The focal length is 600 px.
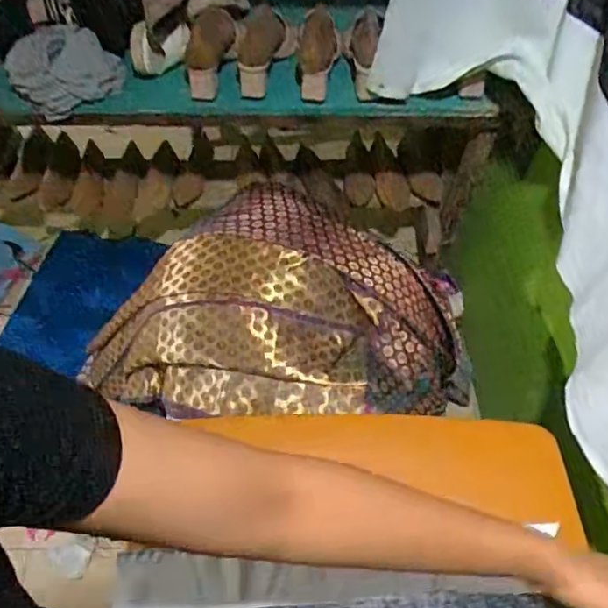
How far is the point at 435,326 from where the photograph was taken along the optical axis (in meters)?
1.076

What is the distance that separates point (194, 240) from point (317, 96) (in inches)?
15.72

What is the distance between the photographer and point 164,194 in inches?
63.59

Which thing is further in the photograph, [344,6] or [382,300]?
[344,6]

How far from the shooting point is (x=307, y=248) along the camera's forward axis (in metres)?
1.003

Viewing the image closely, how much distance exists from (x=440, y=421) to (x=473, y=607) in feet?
0.766

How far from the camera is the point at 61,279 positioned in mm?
1884

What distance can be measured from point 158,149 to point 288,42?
609mm

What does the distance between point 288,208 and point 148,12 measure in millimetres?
470

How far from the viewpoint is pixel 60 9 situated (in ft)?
4.033

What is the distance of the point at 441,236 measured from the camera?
1.567m

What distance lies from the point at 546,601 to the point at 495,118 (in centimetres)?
98.6

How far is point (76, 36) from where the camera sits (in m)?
1.208

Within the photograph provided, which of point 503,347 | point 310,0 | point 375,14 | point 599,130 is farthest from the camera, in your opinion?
point 503,347

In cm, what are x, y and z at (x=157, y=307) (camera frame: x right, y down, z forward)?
(-24.9, 0.6, 101.0)

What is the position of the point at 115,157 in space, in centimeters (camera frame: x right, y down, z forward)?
(-53.8, -41.4, 172.9)

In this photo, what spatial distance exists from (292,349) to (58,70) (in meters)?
0.717

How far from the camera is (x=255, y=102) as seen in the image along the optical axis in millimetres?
1206

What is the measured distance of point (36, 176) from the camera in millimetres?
1698

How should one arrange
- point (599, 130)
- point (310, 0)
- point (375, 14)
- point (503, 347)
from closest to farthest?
point (599, 130) → point (375, 14) → point (310, 0) → point (503, 347)

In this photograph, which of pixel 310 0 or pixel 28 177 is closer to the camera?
pixel 310 0

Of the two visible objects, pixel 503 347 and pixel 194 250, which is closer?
pixel 194 250

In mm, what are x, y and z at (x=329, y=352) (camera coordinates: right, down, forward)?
(40, 77, 926)
